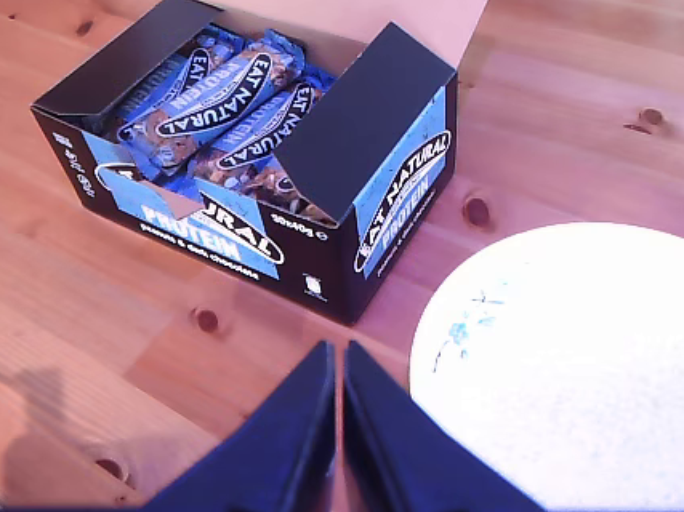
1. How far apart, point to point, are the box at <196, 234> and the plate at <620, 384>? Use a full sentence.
Taking depth into account, the box at <196, 234> and the plate at <620, 384> are 250 millimeters apart.
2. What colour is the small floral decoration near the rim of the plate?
The floral decoration is blue.
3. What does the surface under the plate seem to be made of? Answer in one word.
Wood
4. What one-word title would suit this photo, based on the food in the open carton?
Snacks
